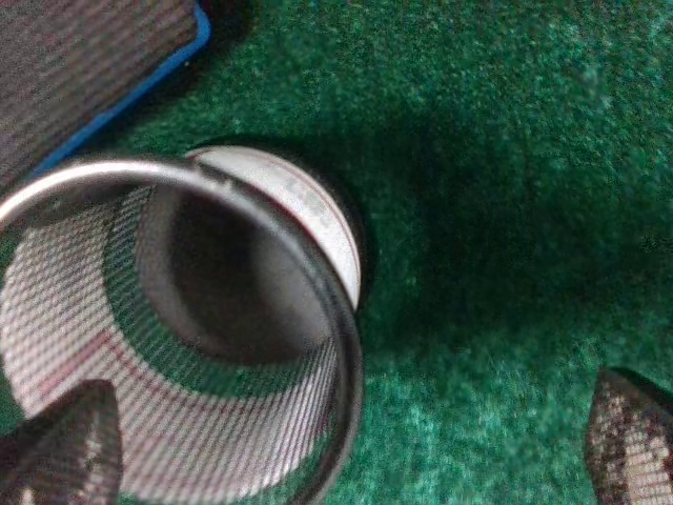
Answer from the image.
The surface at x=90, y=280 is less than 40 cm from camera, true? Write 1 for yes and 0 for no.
1

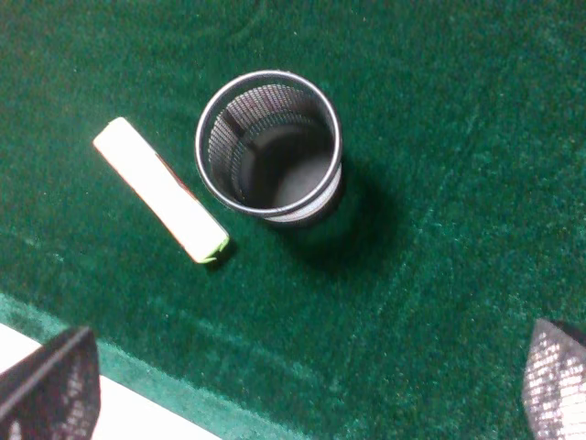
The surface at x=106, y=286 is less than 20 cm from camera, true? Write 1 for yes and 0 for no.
0

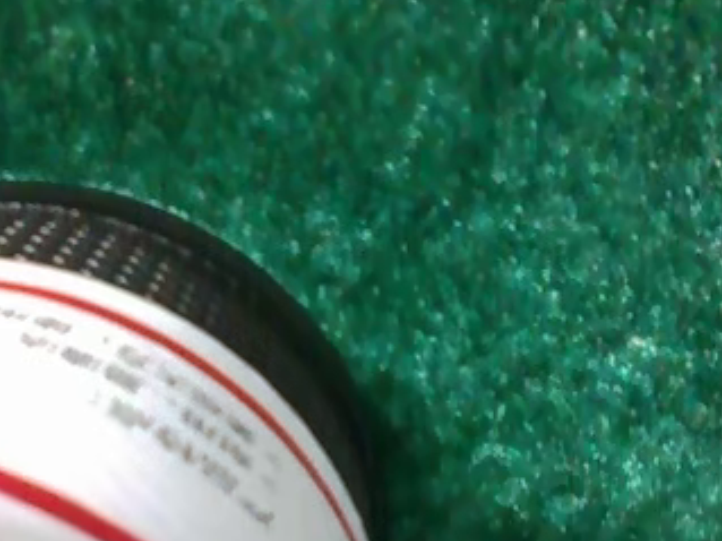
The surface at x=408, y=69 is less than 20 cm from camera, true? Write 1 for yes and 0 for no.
1

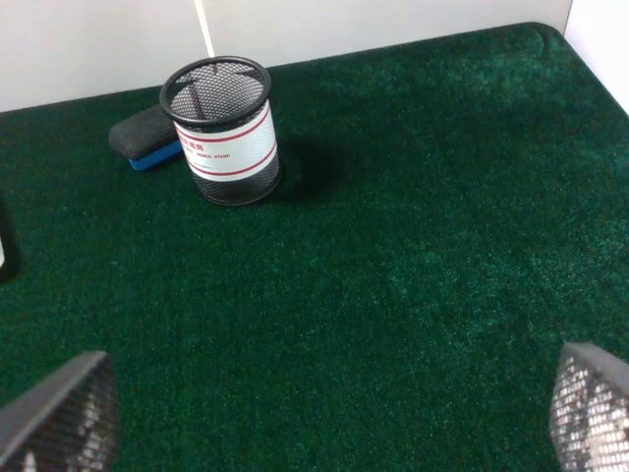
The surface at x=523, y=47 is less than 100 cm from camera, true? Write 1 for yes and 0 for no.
1

